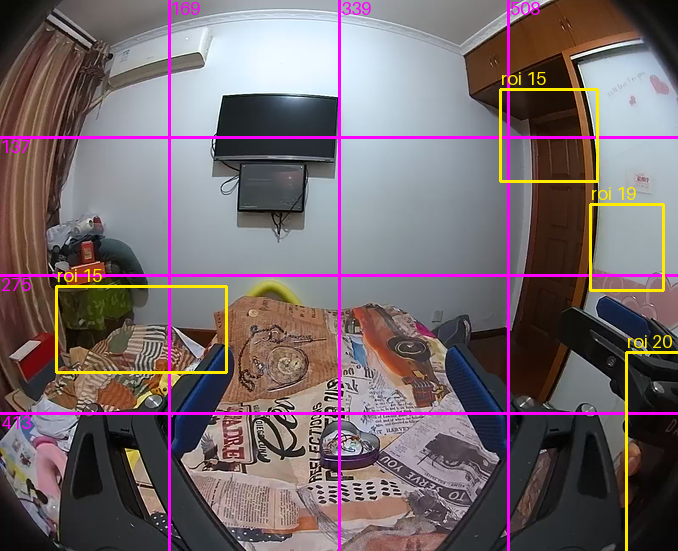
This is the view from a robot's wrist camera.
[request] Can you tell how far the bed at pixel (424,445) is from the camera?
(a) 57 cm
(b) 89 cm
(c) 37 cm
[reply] (c)
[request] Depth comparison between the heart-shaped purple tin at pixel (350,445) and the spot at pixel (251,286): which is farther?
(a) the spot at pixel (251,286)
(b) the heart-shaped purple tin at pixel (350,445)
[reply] (a)
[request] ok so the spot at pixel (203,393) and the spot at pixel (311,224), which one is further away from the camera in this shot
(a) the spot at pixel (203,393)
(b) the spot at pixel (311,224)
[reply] (b)
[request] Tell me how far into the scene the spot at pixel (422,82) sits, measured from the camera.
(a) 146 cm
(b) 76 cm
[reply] (a)
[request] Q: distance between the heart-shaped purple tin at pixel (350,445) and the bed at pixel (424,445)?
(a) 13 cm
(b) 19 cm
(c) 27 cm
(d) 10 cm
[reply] (a)
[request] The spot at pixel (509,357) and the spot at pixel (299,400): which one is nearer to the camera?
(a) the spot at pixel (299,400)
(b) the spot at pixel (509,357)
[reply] (a)
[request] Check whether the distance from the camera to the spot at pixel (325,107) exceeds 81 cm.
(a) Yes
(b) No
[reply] (a)
